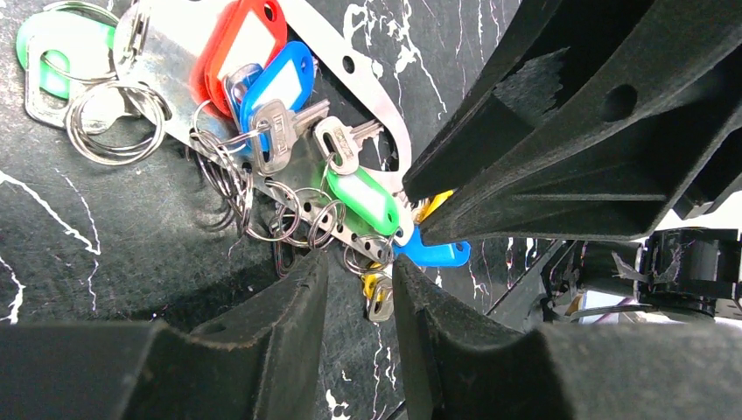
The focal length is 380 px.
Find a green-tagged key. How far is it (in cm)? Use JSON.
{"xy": [356, 188], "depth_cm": 16.4}
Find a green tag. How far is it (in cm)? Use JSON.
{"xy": [47, 22], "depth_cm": 9.7}
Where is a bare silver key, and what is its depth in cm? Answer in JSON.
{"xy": [339, 139], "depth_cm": 16.2}
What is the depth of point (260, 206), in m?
0.148
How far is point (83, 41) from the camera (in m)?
0.102
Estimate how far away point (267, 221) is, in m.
0.150
